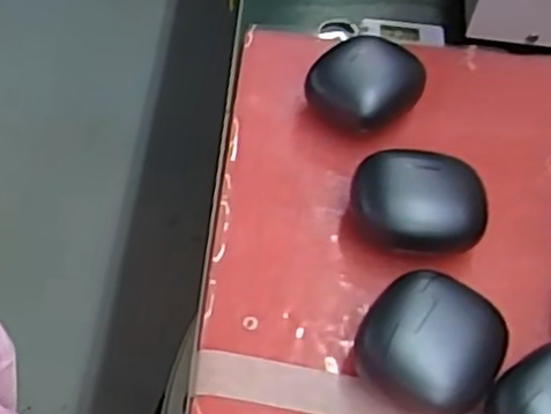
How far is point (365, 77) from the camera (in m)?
0.369
